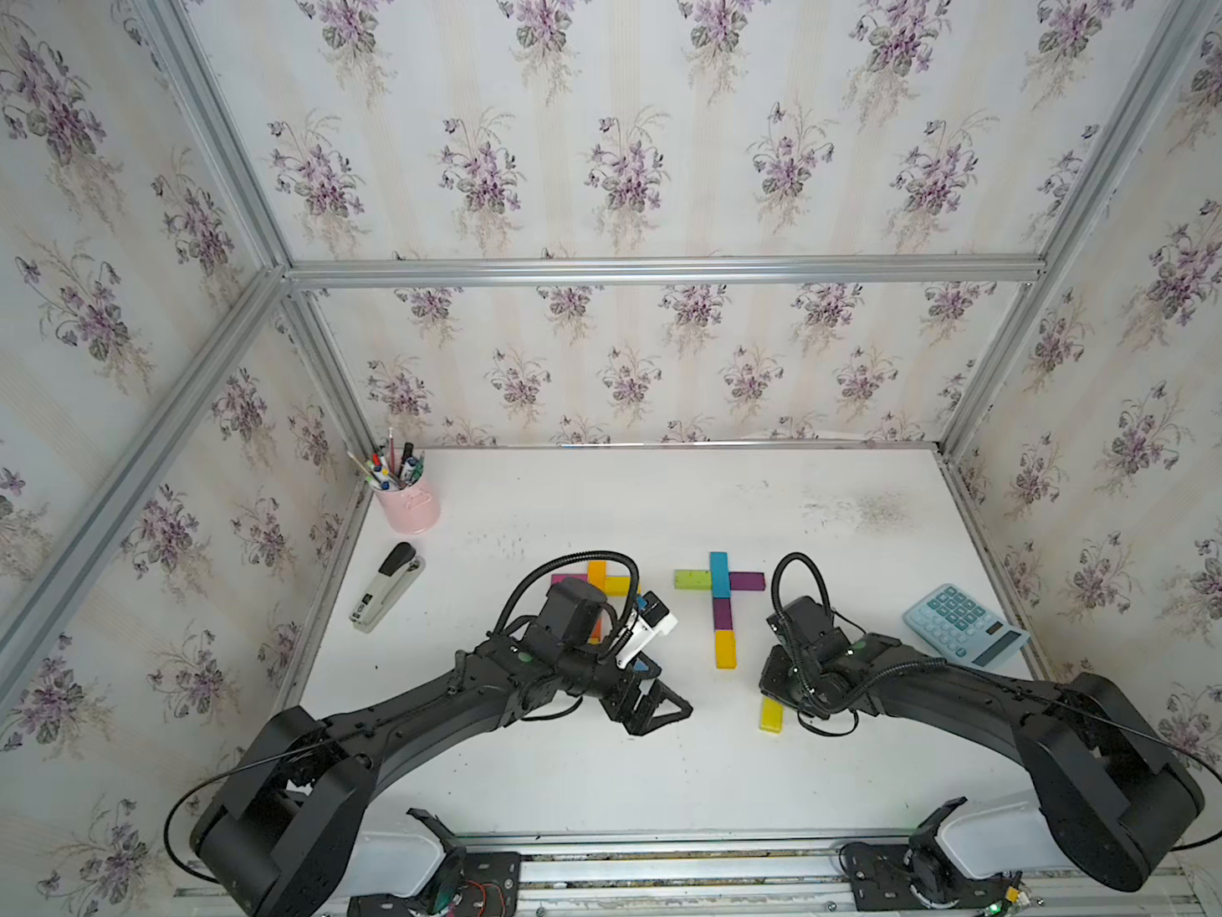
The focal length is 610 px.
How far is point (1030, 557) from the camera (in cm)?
105.5
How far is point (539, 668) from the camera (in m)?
0.630
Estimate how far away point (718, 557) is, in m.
1.059
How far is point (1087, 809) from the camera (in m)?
0.432
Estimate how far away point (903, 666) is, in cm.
60.7
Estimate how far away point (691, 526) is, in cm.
110.8
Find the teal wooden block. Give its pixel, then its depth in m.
(718, 562), 1.057 m
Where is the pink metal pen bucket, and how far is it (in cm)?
(416, 508), 104.7 cm
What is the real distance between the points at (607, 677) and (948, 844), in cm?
39.8
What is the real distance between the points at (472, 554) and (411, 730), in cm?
61.4
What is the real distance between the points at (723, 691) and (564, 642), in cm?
35.1
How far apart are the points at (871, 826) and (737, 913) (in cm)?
20.7
